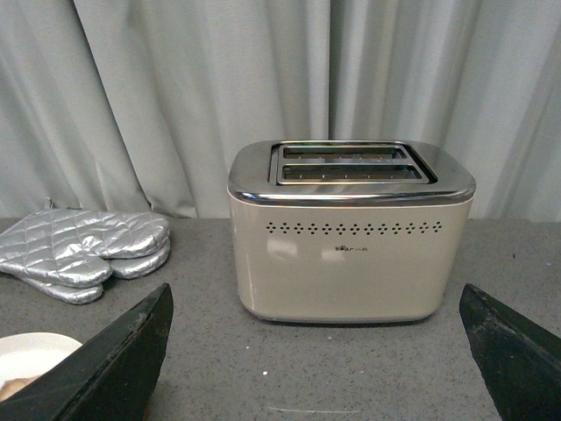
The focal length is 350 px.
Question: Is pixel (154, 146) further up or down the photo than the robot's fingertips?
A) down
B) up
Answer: B

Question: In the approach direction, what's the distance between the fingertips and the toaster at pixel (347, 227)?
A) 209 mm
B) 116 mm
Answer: A

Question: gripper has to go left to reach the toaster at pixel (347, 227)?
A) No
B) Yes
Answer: A

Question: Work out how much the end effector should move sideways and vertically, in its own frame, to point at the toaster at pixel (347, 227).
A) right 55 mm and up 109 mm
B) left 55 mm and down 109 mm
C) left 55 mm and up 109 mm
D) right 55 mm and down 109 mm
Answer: D

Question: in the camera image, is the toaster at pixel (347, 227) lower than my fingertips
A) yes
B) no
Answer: B

